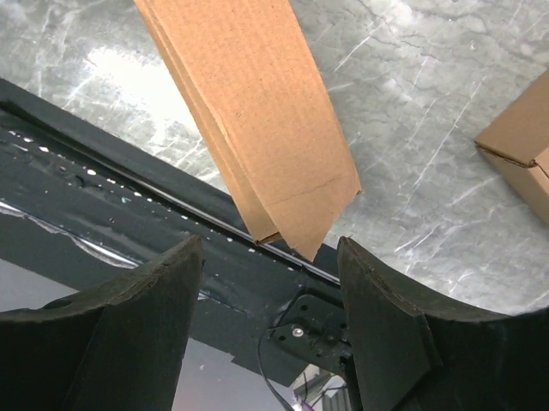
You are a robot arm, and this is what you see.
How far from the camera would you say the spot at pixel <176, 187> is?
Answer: 0.271 meters
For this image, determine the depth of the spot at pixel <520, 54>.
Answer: 0.226 meters
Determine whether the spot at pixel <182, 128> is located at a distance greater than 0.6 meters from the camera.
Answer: no
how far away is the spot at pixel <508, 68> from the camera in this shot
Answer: 0.229 meters
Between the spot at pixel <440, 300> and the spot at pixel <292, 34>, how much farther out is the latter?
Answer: 0.065 meters
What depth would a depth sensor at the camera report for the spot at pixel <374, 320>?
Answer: 0.094 meters
